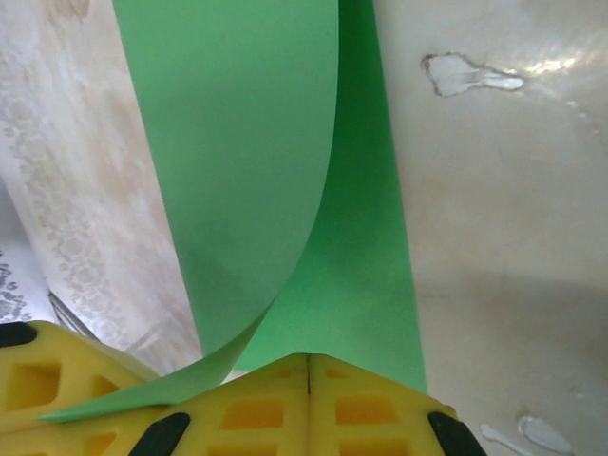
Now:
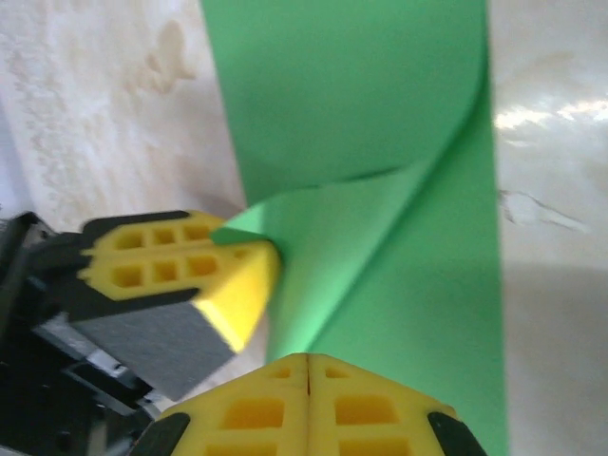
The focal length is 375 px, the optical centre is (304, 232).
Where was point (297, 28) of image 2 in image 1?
out of view
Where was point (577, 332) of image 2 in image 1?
[520, 229]
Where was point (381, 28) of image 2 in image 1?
out of view
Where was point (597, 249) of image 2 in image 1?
[540, 112]
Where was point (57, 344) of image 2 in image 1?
out of view
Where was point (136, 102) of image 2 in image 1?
[60, 34]
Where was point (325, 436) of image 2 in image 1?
on the gripper
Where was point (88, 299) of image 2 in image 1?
out of view
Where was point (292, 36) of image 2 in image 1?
out of view
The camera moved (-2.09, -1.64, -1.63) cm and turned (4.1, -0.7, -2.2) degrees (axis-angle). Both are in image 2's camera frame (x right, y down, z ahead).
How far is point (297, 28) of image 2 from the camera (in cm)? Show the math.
Match in image 1: out of view, so can't triangulate
Depth ≈ 11.2 cm
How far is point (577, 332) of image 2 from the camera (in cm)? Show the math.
Match in image 1: (520, 229)
Lens distortion: small
Corrected for the turn = (520, 229) rotated by (-4.1, 0.7, 2.2) degrees = (526, 264)
Disparity in y = 264 − 332 = -68 px
Pixels from centre = 264 − 232 = 32 px
Depth = (focal length × move down − pixels from centre × move ahead) ÷ disparity = (375 × (-1.64) − 32 × (-1.63)) ÷ (-68) = (-615 − (-52.16)) ÷ (-68) = -562.84 ÷ (-68) = 8.3 cm
